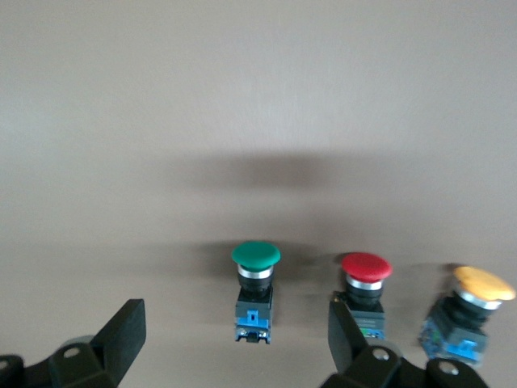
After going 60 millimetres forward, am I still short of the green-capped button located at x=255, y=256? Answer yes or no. Yes.
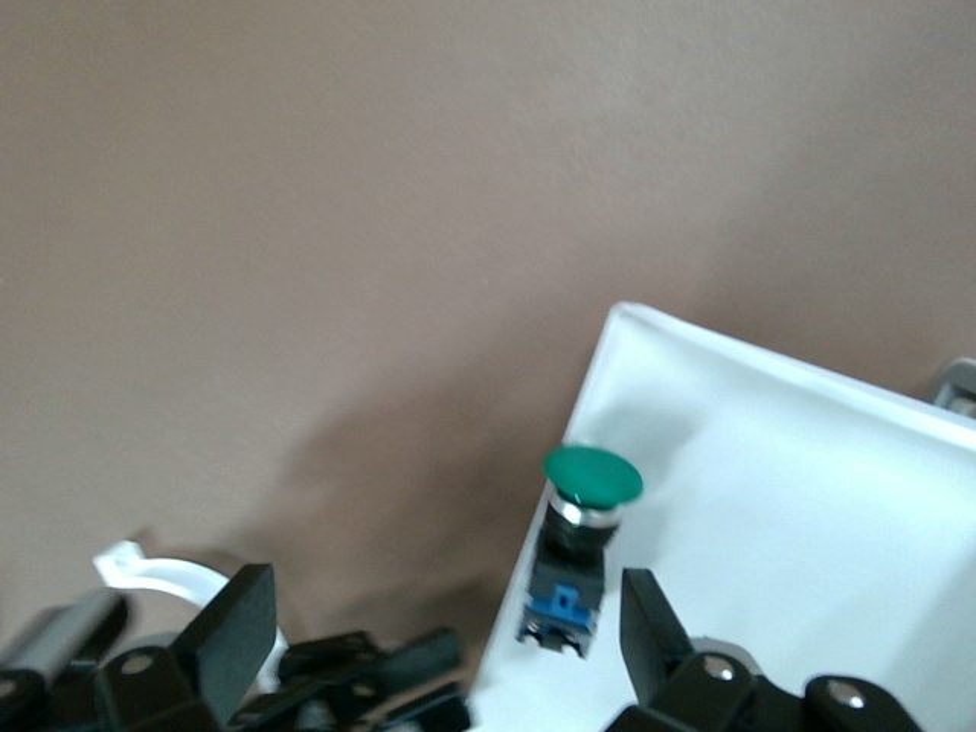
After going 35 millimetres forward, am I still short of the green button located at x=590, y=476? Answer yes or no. Yes.
